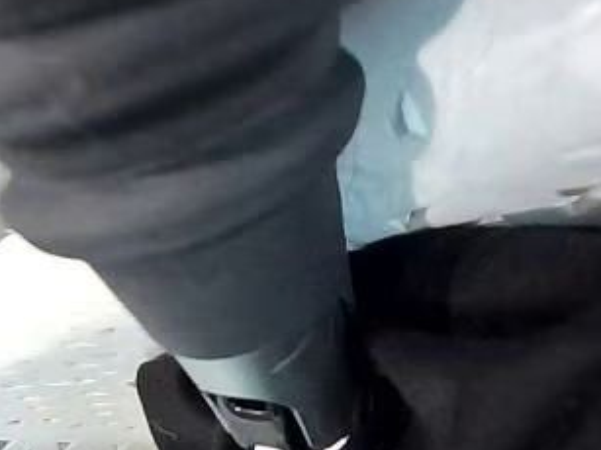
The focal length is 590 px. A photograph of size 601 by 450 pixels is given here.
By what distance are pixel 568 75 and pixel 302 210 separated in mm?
31

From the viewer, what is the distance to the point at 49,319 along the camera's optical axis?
0.117 metres

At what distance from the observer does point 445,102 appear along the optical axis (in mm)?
70

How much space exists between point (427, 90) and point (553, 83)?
14 millimetres

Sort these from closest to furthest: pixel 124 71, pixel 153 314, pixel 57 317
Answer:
pixel 124 71 → pixel 153 314 → pixel 57 317

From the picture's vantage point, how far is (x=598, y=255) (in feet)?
0.250

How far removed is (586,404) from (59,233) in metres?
0.065

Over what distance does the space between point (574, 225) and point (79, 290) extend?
8.4 cm

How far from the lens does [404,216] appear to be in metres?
0.085

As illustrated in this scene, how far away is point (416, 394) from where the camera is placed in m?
0.082

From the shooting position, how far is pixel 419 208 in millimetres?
83

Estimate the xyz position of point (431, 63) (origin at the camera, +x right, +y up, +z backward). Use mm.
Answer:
(15, 18, -68)

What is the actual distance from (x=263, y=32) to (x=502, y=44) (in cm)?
2.8

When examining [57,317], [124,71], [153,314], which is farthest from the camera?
[57,317]

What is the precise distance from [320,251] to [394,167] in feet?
0.060

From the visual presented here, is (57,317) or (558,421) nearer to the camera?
(558,421)

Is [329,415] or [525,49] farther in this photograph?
[329,415]

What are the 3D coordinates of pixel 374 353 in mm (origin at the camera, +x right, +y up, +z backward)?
(11, -19, -87)

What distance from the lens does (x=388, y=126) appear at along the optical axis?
7.5cm

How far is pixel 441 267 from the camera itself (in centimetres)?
8.8

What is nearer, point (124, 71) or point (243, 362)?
point (124, 71)

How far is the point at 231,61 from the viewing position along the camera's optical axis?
1.99 inches

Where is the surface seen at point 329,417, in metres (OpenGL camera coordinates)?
(0.004, -0.028, -0.085)
